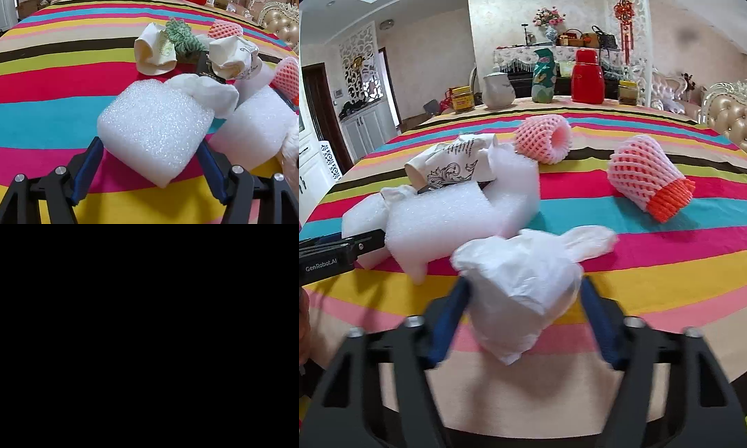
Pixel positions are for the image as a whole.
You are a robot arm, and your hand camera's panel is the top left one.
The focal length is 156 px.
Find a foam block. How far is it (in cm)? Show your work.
Location: (155, 133)
Opposite edges: (114, 100), (193, 154)
Apparent size = sqrt((193 - 114)^2 + (154 - 100)^2) = 96 px
Actual size ≈ 6.5 cm
Distance from the camera = focal length * actual size / apparent size = 156 * 6.5 / 96 = 10.6 cm
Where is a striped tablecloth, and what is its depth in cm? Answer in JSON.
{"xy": [31, 90], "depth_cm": 16.5}
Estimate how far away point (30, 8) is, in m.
2.37
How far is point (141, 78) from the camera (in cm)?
20.8
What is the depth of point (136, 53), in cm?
19.2
